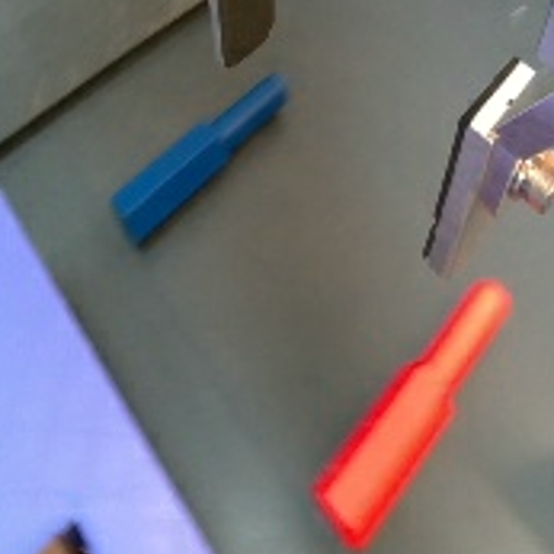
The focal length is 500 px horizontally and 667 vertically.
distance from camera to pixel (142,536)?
Measured from the camera, pixel (142,536) is 14.3 cm away.
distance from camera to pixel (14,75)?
Measured from the camera, pixel (14,75) is 26.6 cm away.
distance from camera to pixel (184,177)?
Measured from the camera, pixel (184,177) is 24.1 cm away.
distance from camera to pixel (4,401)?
Measured from the camera, pixel (4,401) is 16.0 cm away.
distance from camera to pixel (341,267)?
Measured from the camera, pixel (341,267) is 23.7 cm away.
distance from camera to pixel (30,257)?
Measured from the camera, pixel (30,257) is 18.0 cm away.
